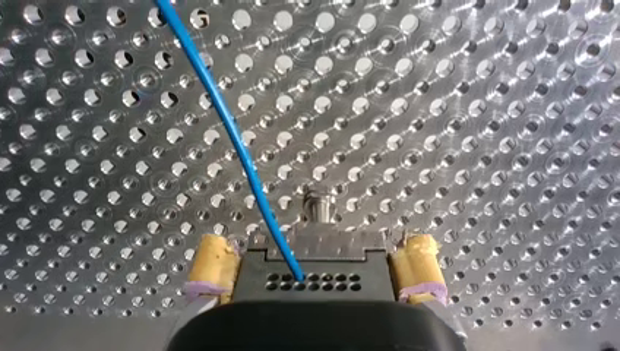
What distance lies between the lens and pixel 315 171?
248 millimetres

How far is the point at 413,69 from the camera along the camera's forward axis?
220mm

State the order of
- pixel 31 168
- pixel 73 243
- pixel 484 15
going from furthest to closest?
pixel 73 243, pixel 31 168, pixel 484 15

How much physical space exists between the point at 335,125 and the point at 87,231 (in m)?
0.166

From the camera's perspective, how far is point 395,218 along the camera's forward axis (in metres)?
0.262

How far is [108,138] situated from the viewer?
0.241 meters

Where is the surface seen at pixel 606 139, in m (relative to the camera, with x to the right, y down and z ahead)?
(0.157, -0.026, 0.235)

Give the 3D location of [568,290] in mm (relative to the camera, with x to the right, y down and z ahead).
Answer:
(166, 66, 287)

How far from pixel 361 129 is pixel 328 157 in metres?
0.024

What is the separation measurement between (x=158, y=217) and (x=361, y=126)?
0.434ft

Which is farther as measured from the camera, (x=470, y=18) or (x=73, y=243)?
(x=73, y=243)

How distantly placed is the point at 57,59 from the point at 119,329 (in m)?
0.186

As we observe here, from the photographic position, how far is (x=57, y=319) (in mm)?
306

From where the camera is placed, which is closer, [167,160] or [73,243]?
[167,160]

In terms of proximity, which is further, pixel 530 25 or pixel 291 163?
pixel 291 163

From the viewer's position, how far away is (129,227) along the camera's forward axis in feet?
0.880

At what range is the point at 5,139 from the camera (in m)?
0.242

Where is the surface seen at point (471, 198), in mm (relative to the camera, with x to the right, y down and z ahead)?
(92, 6, 254)

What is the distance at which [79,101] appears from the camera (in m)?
0.231

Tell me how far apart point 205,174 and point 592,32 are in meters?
0.209

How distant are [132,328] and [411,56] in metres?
0.256

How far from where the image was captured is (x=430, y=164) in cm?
24.5

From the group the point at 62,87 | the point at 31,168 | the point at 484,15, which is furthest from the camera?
the point at 31,168
